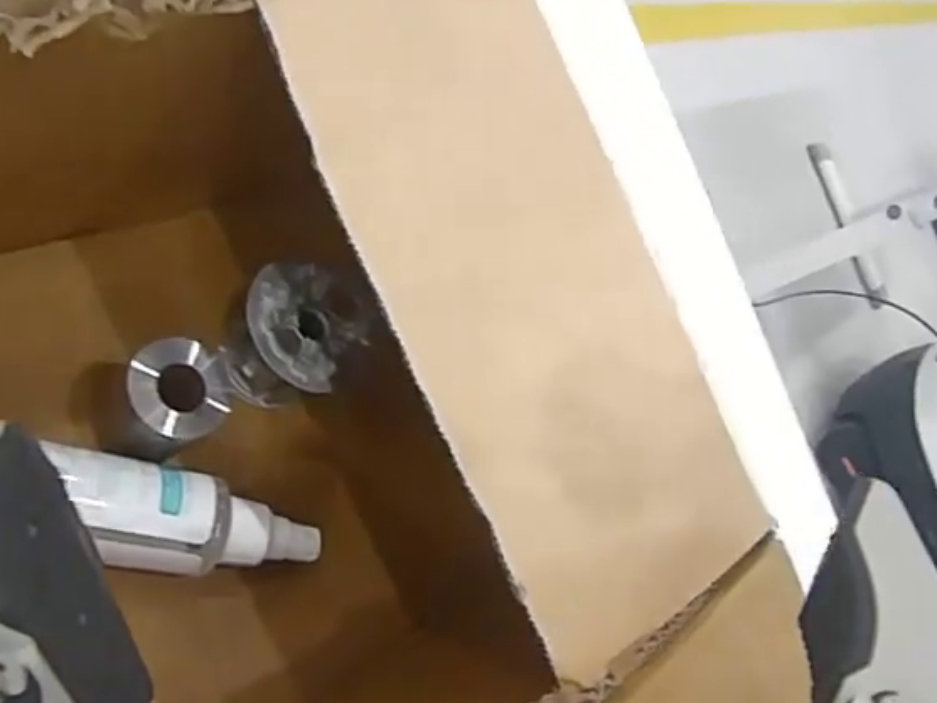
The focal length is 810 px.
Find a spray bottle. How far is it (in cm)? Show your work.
Pixel: (159, 506)
Edges: (165, 574), (186, 470)
Apparent span = √((186 − 165)² + (574 − 470)²) = 106 px
Actual span ≈ 3.9 cm
Depth = focal length × actual span / apparent span = 810 × 3.9 / 106 = 29.8 cm
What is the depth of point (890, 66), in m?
2.744
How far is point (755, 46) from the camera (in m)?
2.181
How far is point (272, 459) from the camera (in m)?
0.359
